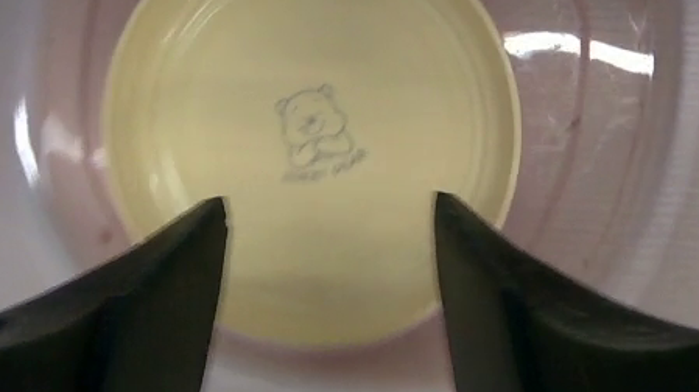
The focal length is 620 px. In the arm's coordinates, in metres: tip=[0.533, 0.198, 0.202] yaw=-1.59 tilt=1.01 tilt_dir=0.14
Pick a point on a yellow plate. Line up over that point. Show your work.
Yellow plate: pixel (312, 73)
Going straight down, the gripper lands at: (416, 203)
Error right in the picture ≈ -0.049 m
Error up in the picture ≈ 0.064 m
Picture right, in the arm's axes = (cos(yaw), sin(yaw)) = (cos(-1.59), sin(-1.59)) = (-0.019, -1.000)
Picture up, in the arm's axes = (-sin(yaw), cos(yaw)) = (1.000, -0.019)
Move = error right × picture right + error up × picture up = -0.049 × (-0.019, -1.000) + 0.064 × (1.000, -0.019) = (0.065, 0.048) m
Target = tip + move = (0.533, 0.198) + (0.065, 0.048) = (0.598, 0.246) m
Length of the move = √(0.065² + 0.048²) = 0.081 m
Lined up to begin with (within 0.02 m)? 0.081 ≥ 0.02, so no
